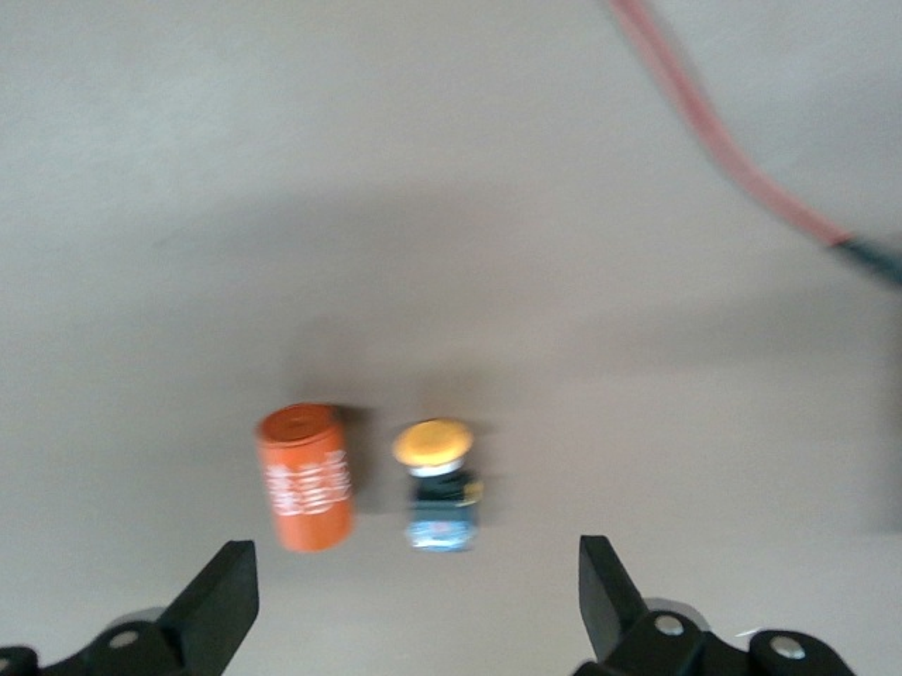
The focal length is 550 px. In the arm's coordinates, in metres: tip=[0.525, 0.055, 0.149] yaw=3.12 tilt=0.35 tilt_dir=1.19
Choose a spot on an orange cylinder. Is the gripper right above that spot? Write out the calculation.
Orange cylinder: at (299, 437)
Going straight down, the gripper lands at: (471, 342)
Error right in the picture ≈ -0.094 m
Error up in the picture ≈ -0.046 m
Picture right, in the arm's axes = (cos(yaw), sin(yaw)) = (cos(3.12), sin(3.12)) = (-1.000, 0.022)
Picture up, in the arm's axes = (-sin(yaw), cos(yaw)) = (-0.022, -1.000)
Move = error right × picture right + error up × picture up = -0.094 × (-1.000, 0.022) + (-0.046) × (-0.022, -1.000) = (0.095, 0.044) m
New position = tip + move = (0.525, 0.055) + (0.095, 0.044) = (0.620, 0.099) m
Distance to move = √(0.095² + 0.044²) = 0.105 m
Lined up (within 0.02 m)? 0.105 ≥ 0.02, so no
